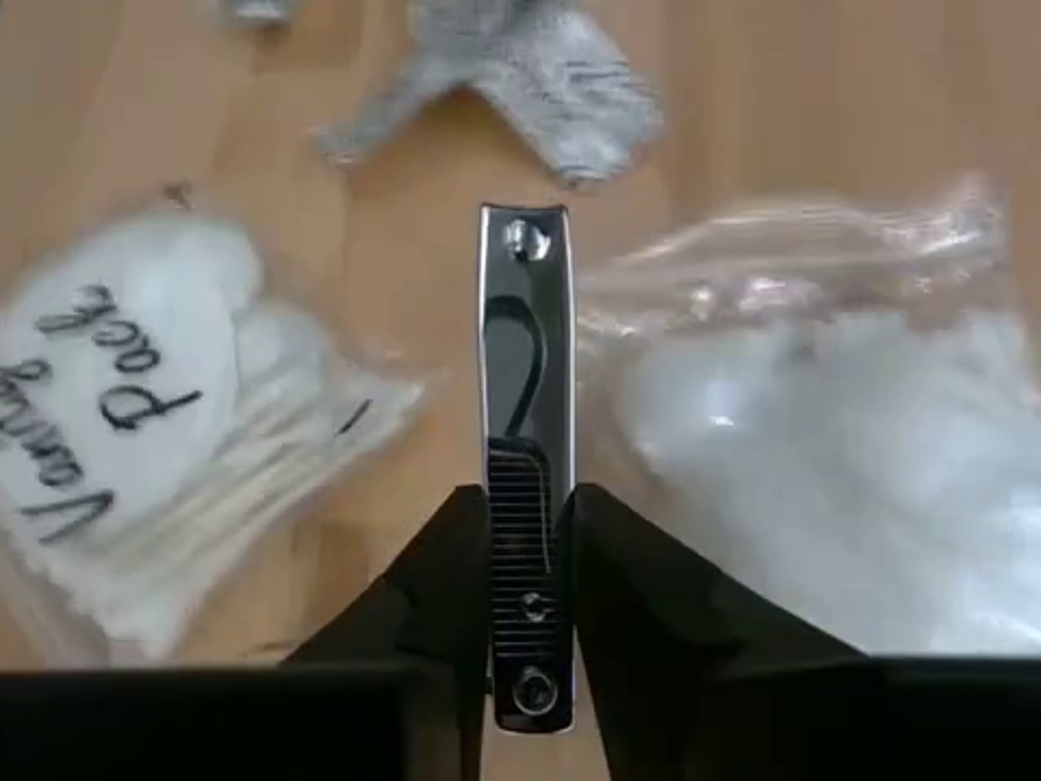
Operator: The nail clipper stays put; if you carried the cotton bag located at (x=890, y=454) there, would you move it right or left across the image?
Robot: left
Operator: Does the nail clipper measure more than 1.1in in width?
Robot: no
